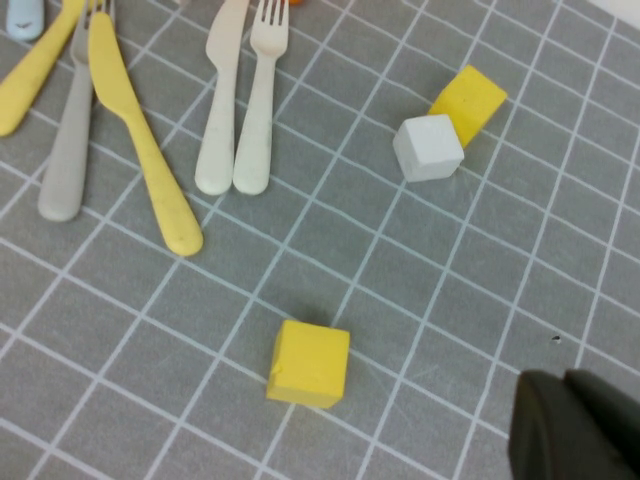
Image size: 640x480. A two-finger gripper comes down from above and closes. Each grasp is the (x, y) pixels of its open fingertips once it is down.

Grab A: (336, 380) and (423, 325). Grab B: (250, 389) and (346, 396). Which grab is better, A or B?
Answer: B

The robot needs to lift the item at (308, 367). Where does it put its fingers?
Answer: [[249, 359], [353, 379]]

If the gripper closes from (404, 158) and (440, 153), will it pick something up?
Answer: No

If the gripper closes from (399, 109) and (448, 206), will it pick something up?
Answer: Yes

